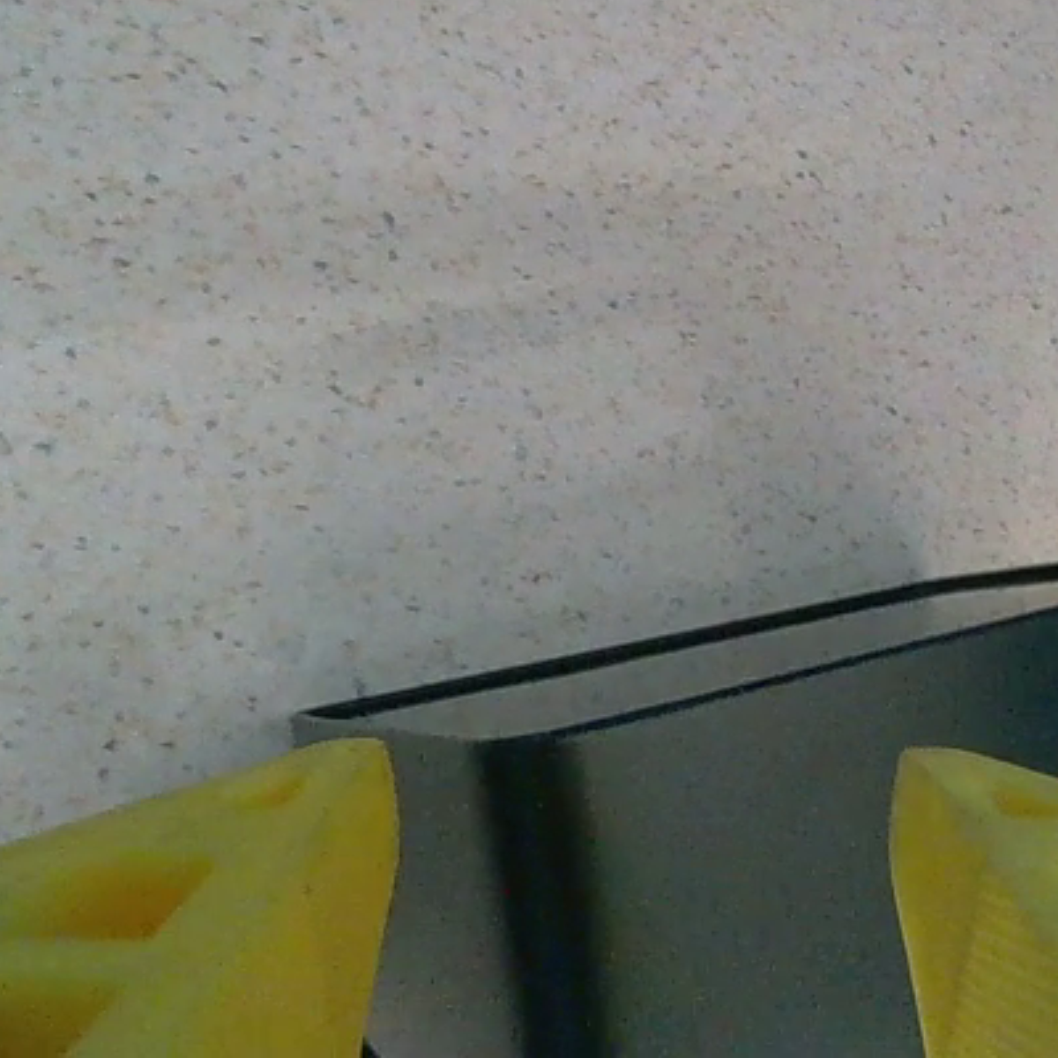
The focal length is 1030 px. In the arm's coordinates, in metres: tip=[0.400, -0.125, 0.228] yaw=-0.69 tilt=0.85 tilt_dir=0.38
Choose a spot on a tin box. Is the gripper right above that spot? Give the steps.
Tin box: pixel (892, 689)
Spot straight below the gripper: (267, 718)
Error right in the picture ≈ 0.078 m
Error up in the picture ≈ 0.009 m
Picture right, in the arm's axes = (cos(yaw), sin(yaw)) = (cos(-0.69), sin(-0.69)) = (0.771, -0.637)
Picture up, in the arm's axes = (-sin(yaw), cos(yaw)) = (0.637, 0.771)
Move = error right * picture right + error up * picture up = 0.078 * (0.771, -0.637) + 0.009 * (0.637, 0.771) = (0.066, -0.043) m
New position = tip + move = (0.400, -0.125) + (0.066, -0.043) = (0.466, -0.168) m
Distance to move = sqrt(0.066^2 + (-0.043)^2) = 0.079 m
Lined up (within 0.02 m)? 0.079 >= 0.02, so no
